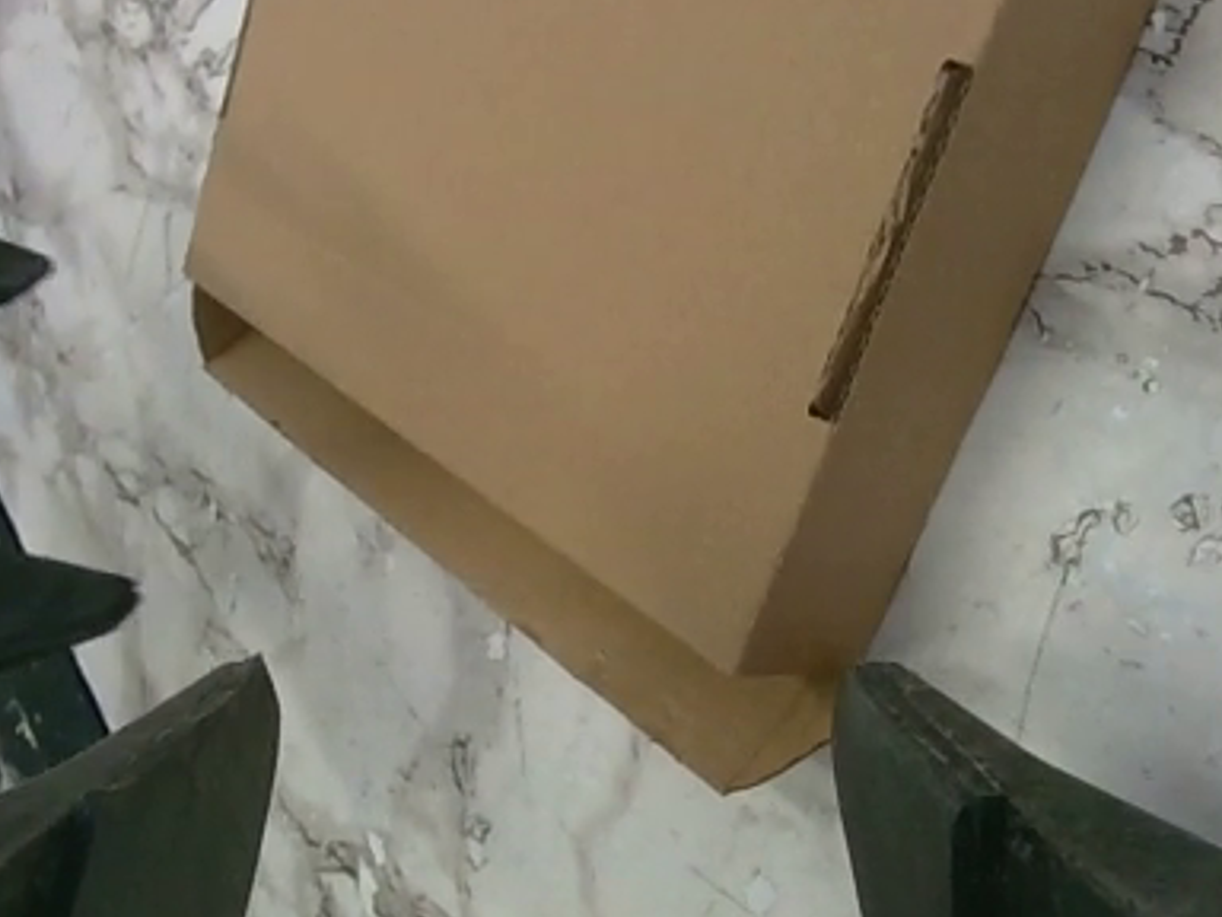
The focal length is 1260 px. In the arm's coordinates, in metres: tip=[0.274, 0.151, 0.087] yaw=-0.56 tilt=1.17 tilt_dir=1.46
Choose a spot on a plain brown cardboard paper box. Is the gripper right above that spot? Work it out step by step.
Plain brown cardboard paper box: pixel (673, 90)
Where the gripper would land: (896, 670)
Gap right in the picture ≈ -0.015 m
Gap up in the picture ≈ 0.091 m
Picture right, in the arm's axes = (cos(yaw), sin(yaw)) = (cos(-0.56), sin(-0.56)) = (0.847, -0.531)
Picture up, in the arm's axes = (-sin(yaw), cos(yaw)) = (0.531, 0.847)
Move = gap right · picture right + gap up · picture up = -0.015 · (0.847, -0.531) + 0.091 · (0.531, 0.847) = (0.036, 0.085) m
New position = tip + move = (0.274, 0.151) + (0.036, 0.085) = (0.310, 0.236) m
Distance to move = √(0.036² + 0.085²) = 0.092 m
Lined up (within 0.02 m)? 0.092 ≥ 0.02, so no
